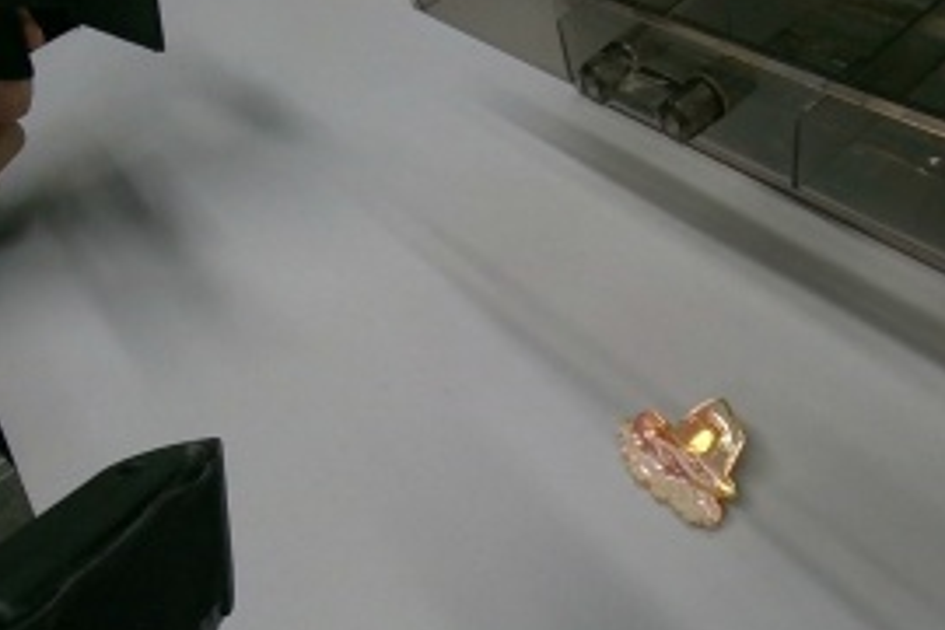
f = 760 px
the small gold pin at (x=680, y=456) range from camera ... 0.204 metres
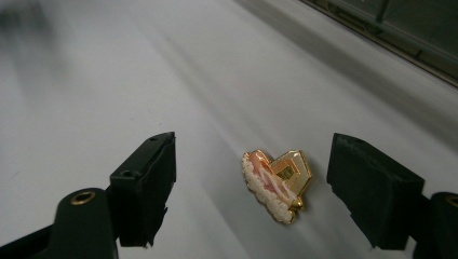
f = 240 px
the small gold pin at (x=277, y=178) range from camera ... 0.109 metres
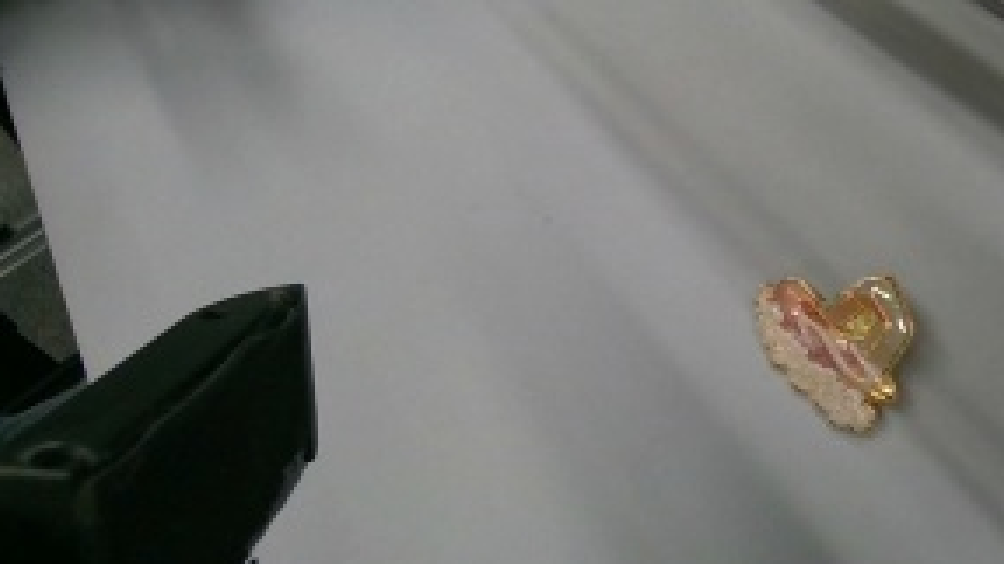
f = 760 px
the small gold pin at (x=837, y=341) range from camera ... 0.163 metres
